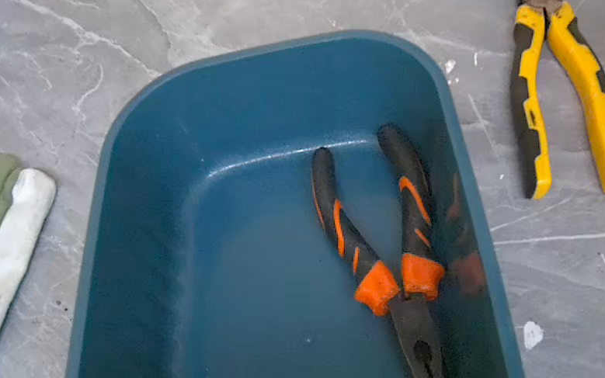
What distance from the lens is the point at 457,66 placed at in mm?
330

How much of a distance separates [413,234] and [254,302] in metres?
0.087

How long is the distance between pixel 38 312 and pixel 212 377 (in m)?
0.115

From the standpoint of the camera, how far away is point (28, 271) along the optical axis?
0.314 metres

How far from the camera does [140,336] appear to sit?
0.238 m

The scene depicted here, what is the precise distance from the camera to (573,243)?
0.815 feet

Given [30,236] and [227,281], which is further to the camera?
[30,236]

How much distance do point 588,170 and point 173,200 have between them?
8.81 inches

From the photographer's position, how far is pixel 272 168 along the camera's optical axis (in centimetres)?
31.3

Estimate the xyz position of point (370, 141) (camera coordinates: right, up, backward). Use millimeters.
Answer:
(40, 24, -306)

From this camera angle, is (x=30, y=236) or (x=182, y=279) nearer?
(x=182, y=279)

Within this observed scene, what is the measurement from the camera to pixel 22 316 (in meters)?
0.297

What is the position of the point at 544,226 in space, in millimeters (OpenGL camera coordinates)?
(124, -18, -257)

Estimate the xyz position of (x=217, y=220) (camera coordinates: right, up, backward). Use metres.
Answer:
(-0.047, -0.018, -0.300)

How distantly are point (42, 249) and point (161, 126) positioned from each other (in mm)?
110

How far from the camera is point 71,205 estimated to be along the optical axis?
33.4 centimetres

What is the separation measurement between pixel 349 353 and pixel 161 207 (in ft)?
0.400

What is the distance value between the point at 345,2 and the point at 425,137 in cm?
14.6

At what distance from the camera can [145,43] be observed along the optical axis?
405mm

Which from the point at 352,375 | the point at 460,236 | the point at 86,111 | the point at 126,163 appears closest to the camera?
the point at 460,236

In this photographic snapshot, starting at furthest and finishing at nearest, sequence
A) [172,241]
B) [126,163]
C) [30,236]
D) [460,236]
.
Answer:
[30,236] → [172,241] → [126,163] → [460,236]

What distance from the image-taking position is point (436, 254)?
0.251 metres

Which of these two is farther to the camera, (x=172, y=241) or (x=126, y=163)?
(x=172, y=241)
